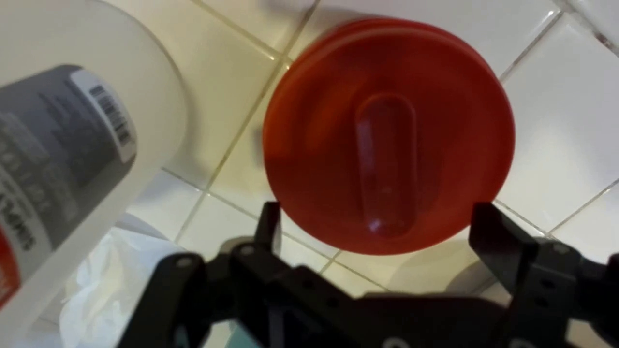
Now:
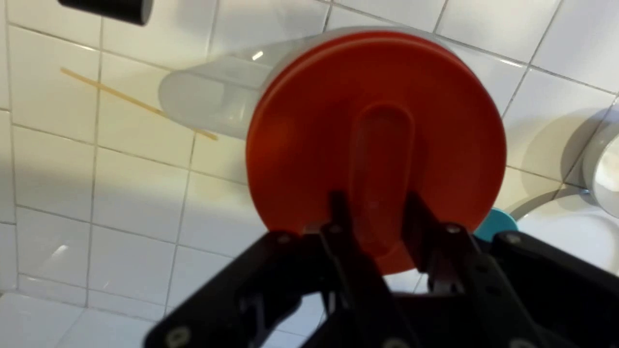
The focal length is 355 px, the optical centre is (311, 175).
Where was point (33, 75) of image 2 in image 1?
out of view
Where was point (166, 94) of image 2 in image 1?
out of view
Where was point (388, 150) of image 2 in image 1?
moved
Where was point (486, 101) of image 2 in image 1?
moved
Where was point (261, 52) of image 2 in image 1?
out of view
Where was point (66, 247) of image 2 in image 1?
out of view
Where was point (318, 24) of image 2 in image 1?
out of view
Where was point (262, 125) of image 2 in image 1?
moved
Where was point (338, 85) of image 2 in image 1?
moved
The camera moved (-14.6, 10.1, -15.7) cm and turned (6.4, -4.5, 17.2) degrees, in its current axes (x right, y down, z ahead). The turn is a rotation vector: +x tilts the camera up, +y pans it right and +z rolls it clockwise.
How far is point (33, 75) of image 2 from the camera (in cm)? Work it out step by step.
Same point in image 1: out of view, so can't triangulate
Depth ~ 38.7 cm
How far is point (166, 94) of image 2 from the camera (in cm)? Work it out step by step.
Same point in image 1: out of view, so can't triangulate
Depth ~ 39.3 cm
